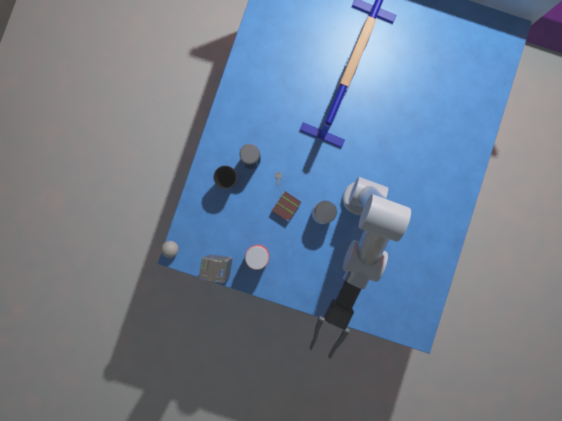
> How much distance separates the camera from the can at (250,156)? Use m.
roughly 1.43 m
> Of the ball at (169,249) and pixel (143,165), is the latter farther from the camera? Answer yes or no.
yes
> What's the distance from my viewpoint to the box at (215,268)? Use m.
roughly 1.33 m
> How much distance separates the camera from the jar at (257,257)? Use m.
roughly 1.41 m
> How far off is pixel (178,162) from whoever took this picture? Use m.
roughly 2.21 m
